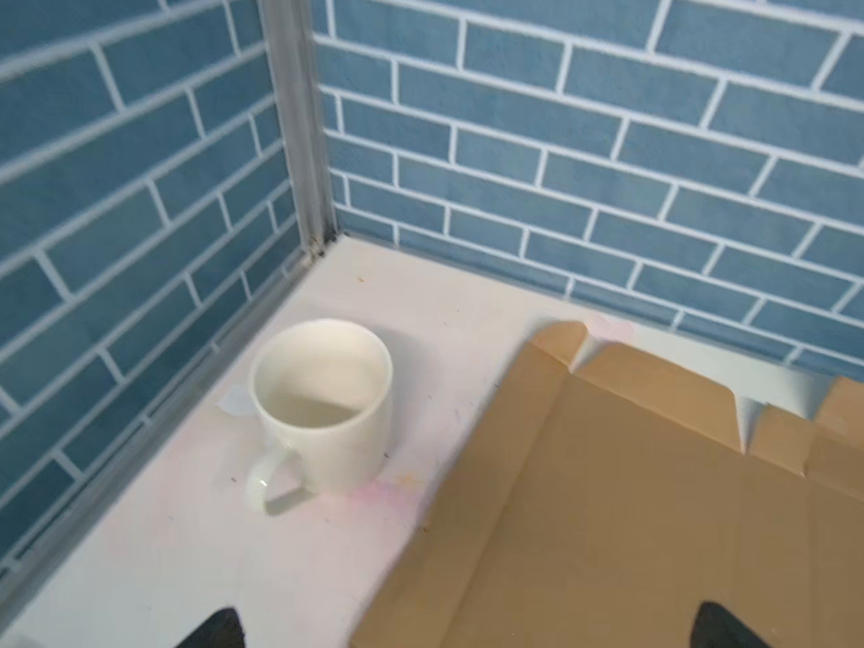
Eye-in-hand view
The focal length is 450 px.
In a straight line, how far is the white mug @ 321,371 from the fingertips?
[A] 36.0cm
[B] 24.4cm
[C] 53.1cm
[B]
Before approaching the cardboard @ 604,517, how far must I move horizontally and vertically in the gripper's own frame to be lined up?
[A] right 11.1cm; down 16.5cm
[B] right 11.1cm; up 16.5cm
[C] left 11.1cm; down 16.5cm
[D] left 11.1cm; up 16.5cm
[A]
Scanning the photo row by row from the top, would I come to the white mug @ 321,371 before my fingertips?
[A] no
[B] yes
[B]
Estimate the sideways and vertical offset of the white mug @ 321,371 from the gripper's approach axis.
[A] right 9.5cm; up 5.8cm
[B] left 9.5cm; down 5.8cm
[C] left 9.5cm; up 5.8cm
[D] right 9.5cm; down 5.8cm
[B]
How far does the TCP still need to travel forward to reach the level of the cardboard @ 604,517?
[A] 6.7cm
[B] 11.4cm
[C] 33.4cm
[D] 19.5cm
[D]
